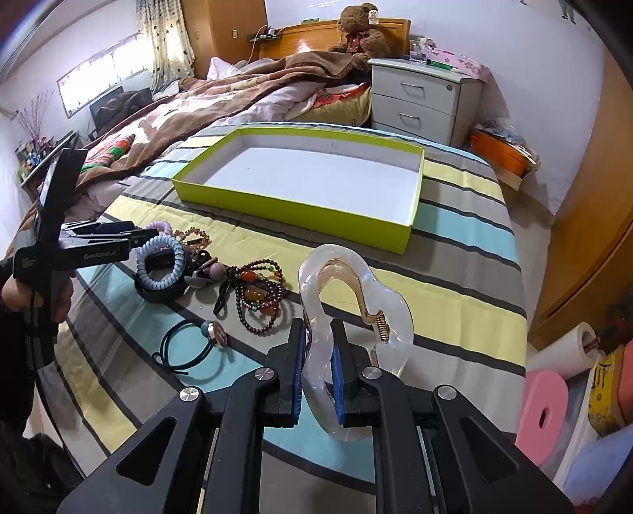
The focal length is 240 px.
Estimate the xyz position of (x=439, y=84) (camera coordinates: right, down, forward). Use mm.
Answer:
(456, -662, 615)

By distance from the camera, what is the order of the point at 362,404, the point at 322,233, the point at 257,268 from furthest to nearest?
the point at 322,233 → the point at 257,268 → the point at 362,404

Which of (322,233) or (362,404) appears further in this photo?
(322,233)

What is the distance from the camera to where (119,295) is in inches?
7.60

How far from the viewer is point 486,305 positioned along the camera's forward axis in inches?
6.26

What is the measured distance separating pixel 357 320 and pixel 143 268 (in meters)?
0.196

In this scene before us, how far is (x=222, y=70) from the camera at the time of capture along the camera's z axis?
1.398m

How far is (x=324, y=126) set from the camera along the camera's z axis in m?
0.373

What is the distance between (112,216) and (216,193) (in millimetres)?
234

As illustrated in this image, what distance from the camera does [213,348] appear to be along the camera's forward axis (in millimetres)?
160

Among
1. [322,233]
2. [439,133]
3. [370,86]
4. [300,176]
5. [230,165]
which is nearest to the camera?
[322,233]

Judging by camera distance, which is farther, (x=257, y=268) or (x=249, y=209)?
(x=249, y=209)

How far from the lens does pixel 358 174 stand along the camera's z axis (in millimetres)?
270

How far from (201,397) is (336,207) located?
0.685 feet

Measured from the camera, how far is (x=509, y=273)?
173mm

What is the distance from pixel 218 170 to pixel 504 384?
399 millimetres

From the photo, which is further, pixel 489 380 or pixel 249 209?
pixel 249 209

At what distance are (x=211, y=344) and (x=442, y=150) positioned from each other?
1.296 ft

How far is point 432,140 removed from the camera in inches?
32.10

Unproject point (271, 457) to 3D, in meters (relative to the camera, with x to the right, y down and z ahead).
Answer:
(-0.026, 0.116, 0.112)

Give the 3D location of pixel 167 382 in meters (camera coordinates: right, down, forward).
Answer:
(-0.110, 0.087, 0.143)

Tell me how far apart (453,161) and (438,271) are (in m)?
0.216

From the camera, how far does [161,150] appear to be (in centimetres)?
55.1
